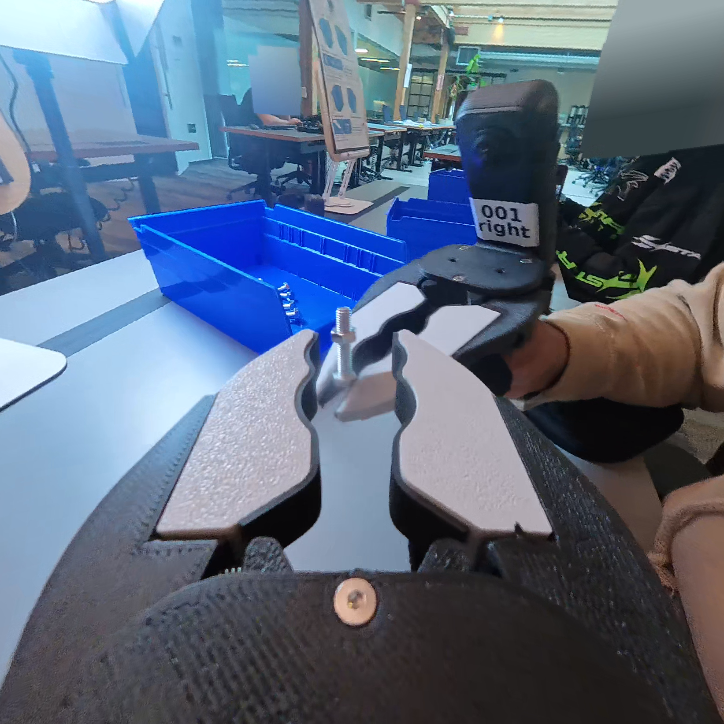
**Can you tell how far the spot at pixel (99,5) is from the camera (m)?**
0.482 m

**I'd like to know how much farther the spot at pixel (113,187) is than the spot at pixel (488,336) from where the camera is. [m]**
3.172 m

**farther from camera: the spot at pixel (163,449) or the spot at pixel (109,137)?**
The spot at pixel (109,137)

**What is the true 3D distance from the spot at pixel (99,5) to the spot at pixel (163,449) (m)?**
0.725 m

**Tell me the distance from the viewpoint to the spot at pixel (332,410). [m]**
0.341 m

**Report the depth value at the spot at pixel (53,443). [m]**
0.281 m

